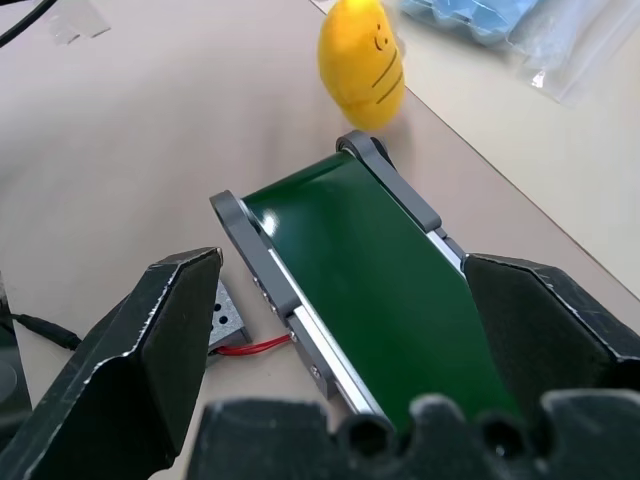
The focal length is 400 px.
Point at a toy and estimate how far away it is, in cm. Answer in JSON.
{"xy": [358, 55], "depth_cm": 27.9}
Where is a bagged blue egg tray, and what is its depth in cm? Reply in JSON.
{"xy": [485, 20], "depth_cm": 41.3}
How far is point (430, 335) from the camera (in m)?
0.204
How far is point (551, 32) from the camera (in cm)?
41.1
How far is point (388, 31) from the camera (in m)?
0.286
